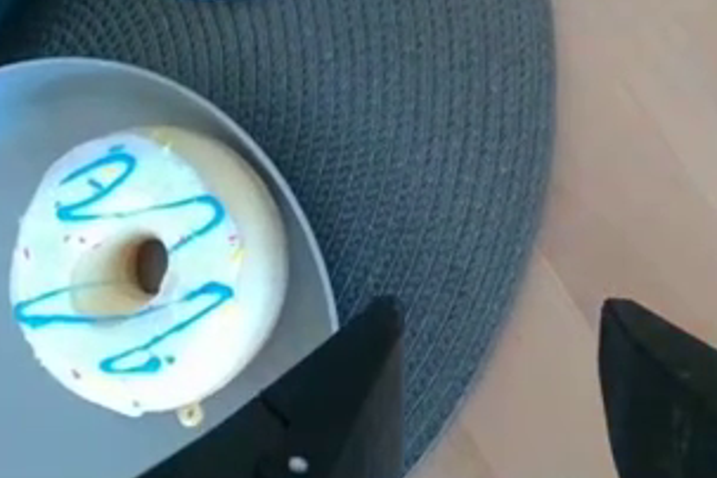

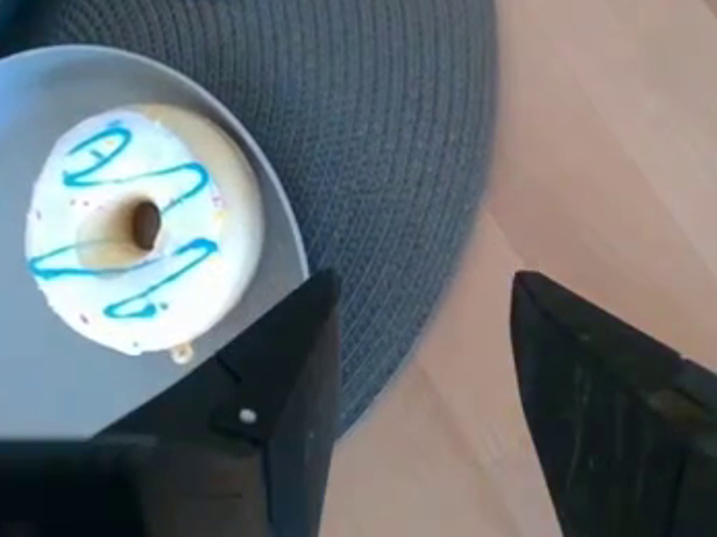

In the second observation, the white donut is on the left.
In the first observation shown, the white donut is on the left.
